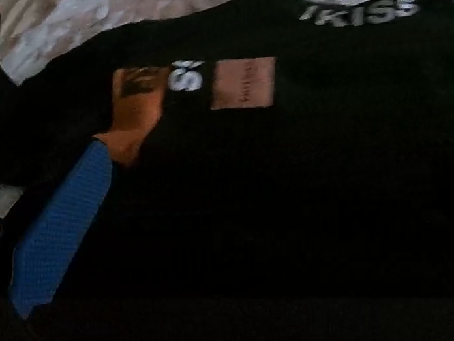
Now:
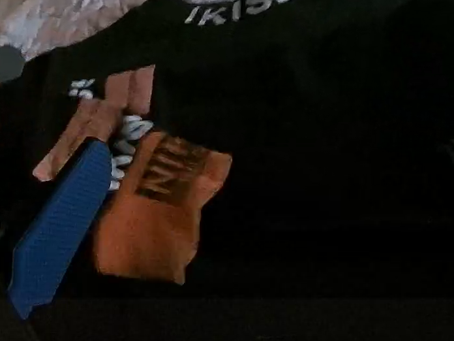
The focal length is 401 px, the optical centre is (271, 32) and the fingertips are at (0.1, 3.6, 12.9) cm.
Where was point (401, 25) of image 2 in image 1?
out of view
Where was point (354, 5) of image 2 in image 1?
out of view
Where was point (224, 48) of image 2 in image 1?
[341, 51]
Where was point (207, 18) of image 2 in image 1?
[325, 18]
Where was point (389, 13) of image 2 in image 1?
out of view
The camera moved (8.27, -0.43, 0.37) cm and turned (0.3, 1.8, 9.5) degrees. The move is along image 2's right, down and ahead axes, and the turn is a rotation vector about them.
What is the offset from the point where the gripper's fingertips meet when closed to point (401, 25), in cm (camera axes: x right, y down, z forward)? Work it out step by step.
Match in image 1: out of view, so can't triangulate
Depth ≈ 24.2 cm
Right of the camera ≈ 8.1 cm
Down from the camera ≈ -0.5 cm
Offset = (right, down, depth) - fingertips = (8.1, -0.5, 24.2) - (0.1, 3.6, 12.9) = (8.0, -4.1, 11.3) cm
Between the fingers? no
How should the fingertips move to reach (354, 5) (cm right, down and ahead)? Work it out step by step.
Match in image 1: out of view, so can't triangulate
Depth ≈ 27.7 cm
Right of the camera = (x - centre x) × depth / focal length = (354 - 271) × 27.7 / 401 = 5.7 cm
Down from the camera = (y - centre y) × depth / focal length = (5 - 32) × 27.7 / 401 = -1.9 cm
Offset = (right, down, depth) - fingertips = (5.7, -1.9, 27.7) - (0.1, 3.6, 12.9) = (5.6, -5.5, 14.8) cm
Between the fingers? no
